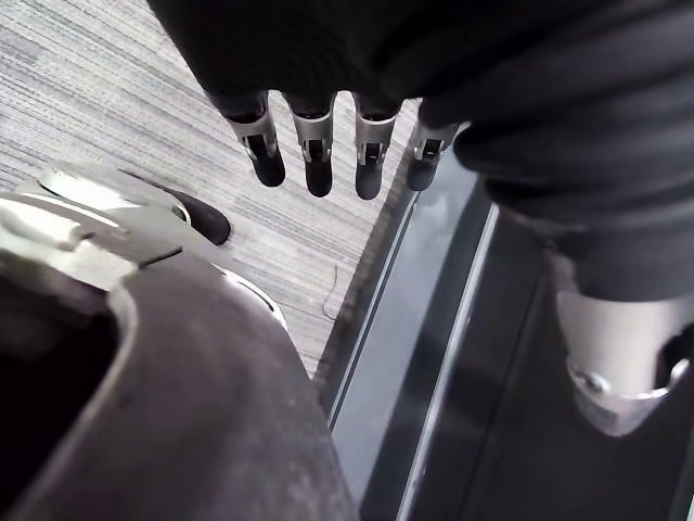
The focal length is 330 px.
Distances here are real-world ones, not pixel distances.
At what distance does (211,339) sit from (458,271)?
535 millimetres

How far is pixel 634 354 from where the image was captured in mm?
78

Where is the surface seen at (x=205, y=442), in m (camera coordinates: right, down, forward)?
(-0.032, 0.036, 0.069)

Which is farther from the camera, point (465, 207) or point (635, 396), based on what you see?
point (465, 207)

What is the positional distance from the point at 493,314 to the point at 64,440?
62.9 centimetres

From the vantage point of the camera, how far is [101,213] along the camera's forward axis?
0.182 metres

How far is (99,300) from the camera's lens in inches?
3.31

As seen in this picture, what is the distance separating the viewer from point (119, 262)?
0.105 meters

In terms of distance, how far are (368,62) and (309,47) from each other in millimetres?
12

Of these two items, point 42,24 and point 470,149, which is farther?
point 42,24

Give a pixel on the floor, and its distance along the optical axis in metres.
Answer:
(108, 98), 0.490 metres

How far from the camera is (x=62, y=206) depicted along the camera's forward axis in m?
0.148

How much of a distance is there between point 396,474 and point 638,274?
0.581 meters

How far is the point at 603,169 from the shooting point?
2.13 inches

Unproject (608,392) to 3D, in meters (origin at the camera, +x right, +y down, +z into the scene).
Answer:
(0.067, 0.032, 0.088)

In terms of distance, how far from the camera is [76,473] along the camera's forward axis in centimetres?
5.1

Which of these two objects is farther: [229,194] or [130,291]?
[229,194]

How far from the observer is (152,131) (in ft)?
1.684
